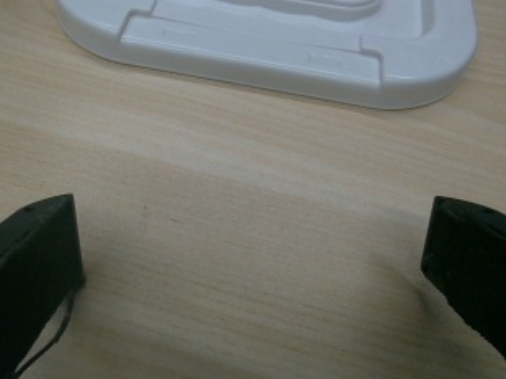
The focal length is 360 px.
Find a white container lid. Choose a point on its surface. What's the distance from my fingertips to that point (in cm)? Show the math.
Where the fingertips would meet: at (247, 203), depth ≈ 11.2 cm
White container lid: at (363, 46), depth ≈ 12.8 cm
Forward = object depth - fingertip depth = 12.8 - 11.2 = 1.6 cm
Right of the fingertips ≈ 4.3 cm
Down from the fingertips ≈ -5.6 cm
Straight-line distance = sqrt(forward^2 + right^2 + down^2) = sqrt(1.6^2 + 4.3^2 + (-5.6)^2) = 7.2 cm
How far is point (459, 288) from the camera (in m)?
0.07
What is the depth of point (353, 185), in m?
0.11
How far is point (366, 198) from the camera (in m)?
0.11
